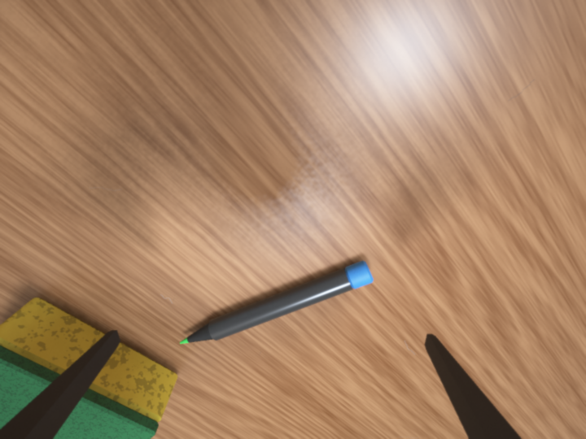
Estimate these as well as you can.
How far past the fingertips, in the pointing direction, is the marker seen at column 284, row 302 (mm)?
36 mm

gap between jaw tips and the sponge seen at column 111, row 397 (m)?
0.099 m

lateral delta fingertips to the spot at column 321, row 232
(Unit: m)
Right: 0.020 m

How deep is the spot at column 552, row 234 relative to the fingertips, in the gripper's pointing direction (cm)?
5.0 cm

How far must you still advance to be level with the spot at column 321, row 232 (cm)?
4.6 cm

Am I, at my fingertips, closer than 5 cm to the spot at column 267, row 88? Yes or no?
No

